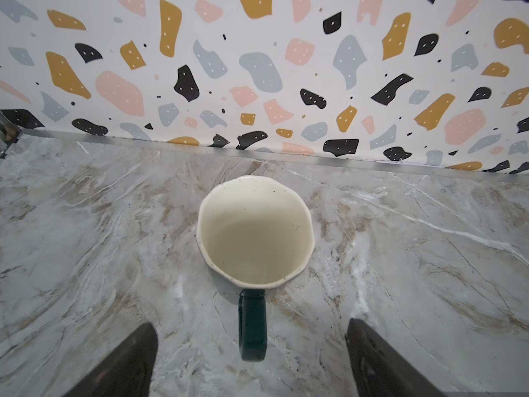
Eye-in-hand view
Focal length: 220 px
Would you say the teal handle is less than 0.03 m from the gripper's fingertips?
No.
